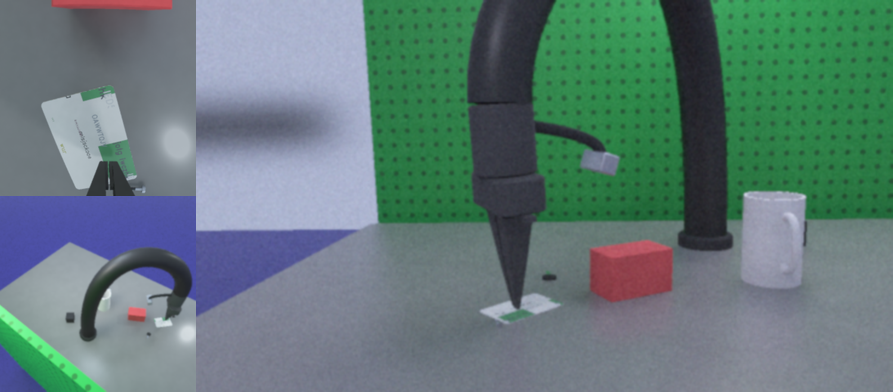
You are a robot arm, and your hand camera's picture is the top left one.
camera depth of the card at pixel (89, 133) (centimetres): 17
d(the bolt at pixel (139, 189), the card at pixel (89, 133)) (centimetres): 7
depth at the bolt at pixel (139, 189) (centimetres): 19
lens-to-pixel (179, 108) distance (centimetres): 16
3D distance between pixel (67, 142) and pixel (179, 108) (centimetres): 9
